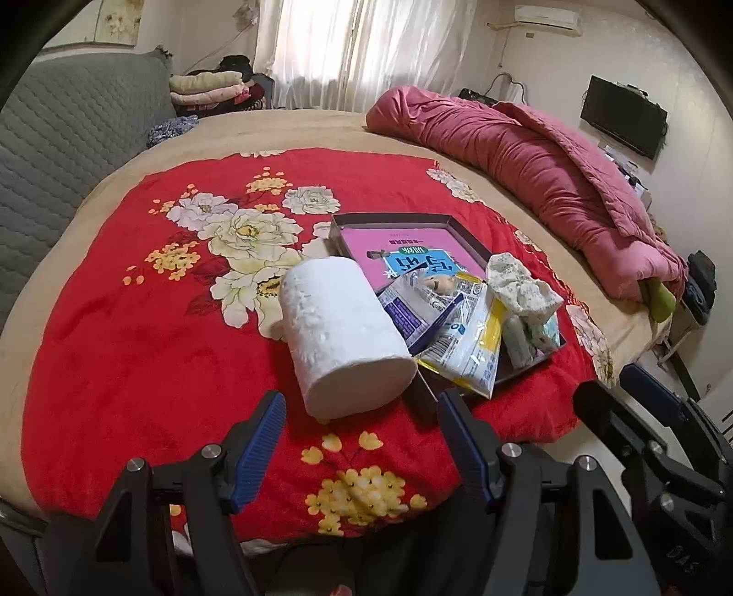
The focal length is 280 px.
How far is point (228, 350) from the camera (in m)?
0.258
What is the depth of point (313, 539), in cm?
18.5
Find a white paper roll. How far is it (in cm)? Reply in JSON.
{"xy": [352, 361], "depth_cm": 18.4}
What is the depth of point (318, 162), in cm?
61.7
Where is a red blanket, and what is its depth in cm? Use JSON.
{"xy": [161, 348], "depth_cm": 24.0}
